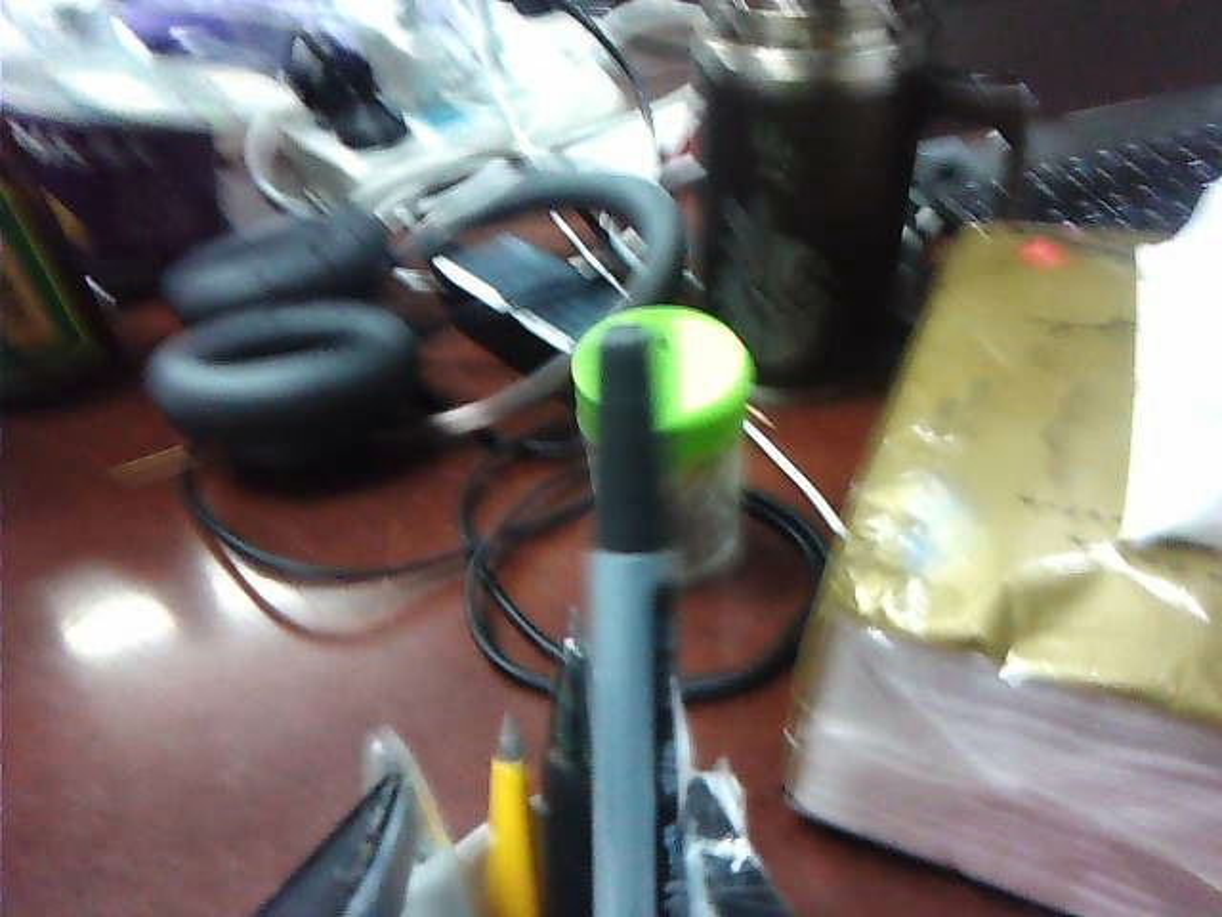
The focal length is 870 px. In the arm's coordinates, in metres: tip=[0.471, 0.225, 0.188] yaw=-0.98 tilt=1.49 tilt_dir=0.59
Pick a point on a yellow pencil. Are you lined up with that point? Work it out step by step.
Yellow pencil: at (506, 822)
Going straight down, the gripper lands at: (572, 912)
Error right in the picture: about -0.008 m
Error up in the picture: about 0.009 m
Picture right, in the arm's axes = (cos(yaw), sin(yaw)) = (cos(-0.98), sin(-0.98)) = (0.557, -0.830)
Picture up, in the arm's axes = (-sin(yaw), cos(yaw)) = (0.830, 0.557)
Move = error right * picture right + error up * picture up = -0.008 * (0.557, -0.830) + 0.009 * (0.830, 0.557) = (0.003, 0.012) m
Target = tip + move = (0.471, 0.225) + (0.003, 0.012) = (0.474, 0.237) m
Distance to move = sqrt(0.003^2 + 0.012^2) = 0.012 m
Lined up (within 0.02 m)? 0.012 < 0.02, so yes
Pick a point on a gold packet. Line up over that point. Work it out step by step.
Gold packet: at (1012, 440)
Going straight down, the gripper lands at: (572, 912)
Error right in the picture: about 0.091 m
Error up in the picture: about 0.105 m
Picture right, in the arm's axes = (cos(yaw), sin(yaw)) = (cos(-0.98), sin(-0.98)) = (0.557, -0.830)
Picture up, in the arm's axes = (-sin(yaw), cos(yaw)) = (0.830, 0.557)
Move = error right * picture right + error up * picture up = 0.091 * (0.557, -0.830) + 0.105 * (0.830, 0.557) = (0.138, -0.017) m
Target = tip + move = (0.471, 0.225) + (0.138, -0.017) = (0.609, 0.208) m
Distance to move = sqrt(0.138^2 + (-0.017)^2) = 0.139 m
Already lined up (within 0.02 m)? 0.139 >= 0.02, so no
